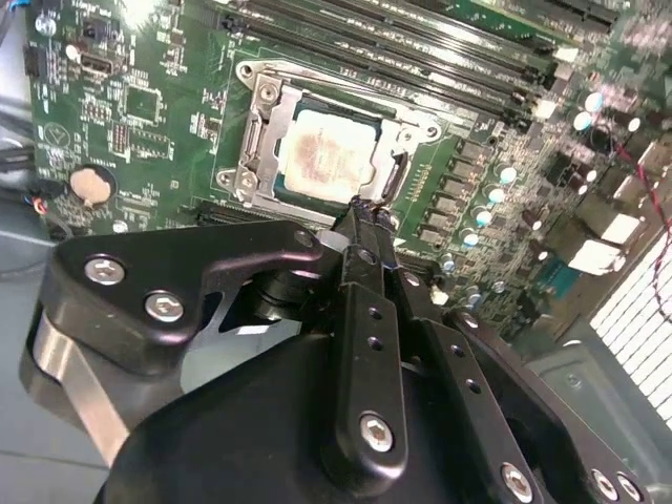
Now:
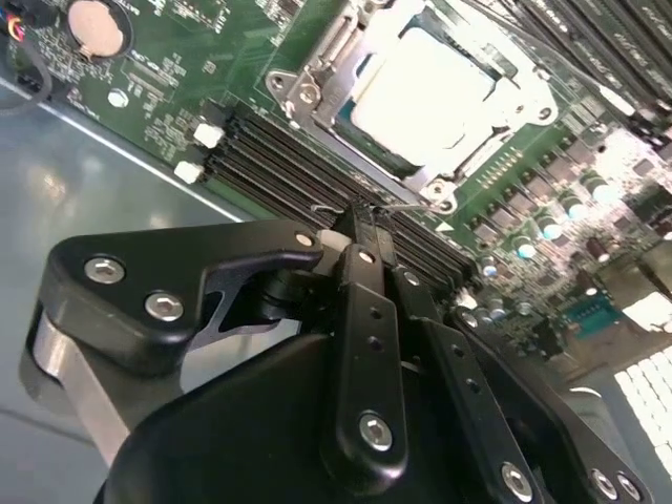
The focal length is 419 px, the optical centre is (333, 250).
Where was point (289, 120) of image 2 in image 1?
[242, 202]
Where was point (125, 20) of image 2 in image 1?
[108, 173]
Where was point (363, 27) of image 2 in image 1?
[267, 122]
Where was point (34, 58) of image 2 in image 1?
[55, 220]
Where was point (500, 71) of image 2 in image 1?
[379, 116]
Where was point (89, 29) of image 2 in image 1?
[86, 188]
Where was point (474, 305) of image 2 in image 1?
[445, 297]
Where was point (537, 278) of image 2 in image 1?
[496, 258]
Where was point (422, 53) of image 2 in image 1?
[315, 124]
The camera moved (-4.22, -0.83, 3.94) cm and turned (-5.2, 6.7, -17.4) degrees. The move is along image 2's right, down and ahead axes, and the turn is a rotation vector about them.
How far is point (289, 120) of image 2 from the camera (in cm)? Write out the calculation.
Same point in image 1: (242, 202)
Lens distortion: small
Without the rotation = (242, 202) rotated by (5.2, -6.7, 17.4) degrees = (213, 127)
Disparity in x = 213 − 289 = -76 px
Pixels from centre = 213 − 333 = -120 px
Depth = (focal length × move right − pixels from centre × move ahead) ÷ disparity = (419 × (-4.22) − (-120) × 3.94) ÷ (-76) = (-1768.18 − (-472.8)) ÷ (-76) = -1295.38 ÷ (-76) = 17.0 cm
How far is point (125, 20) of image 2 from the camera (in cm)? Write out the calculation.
Same point in image 1: (108, 173)
Lens distortion: small
Without the rotation = (108, 173) rotated by (5.2, -6.7, 17.4) degrees = (77, 47)
Disparity in x = 77 − 125 = -48 px
Pixels from centre = 77 − 333 = -256 px
Depth = (focal length × move right − pixels from centre × move ahead) ÷ disparity = (419 × (-4.22) − (-256) × 3.94) ÷ (-48) = (-1768.18 − (-1008.64)) ÷ (-48) = -759.54 ÷ (-48) = 15.8 cm
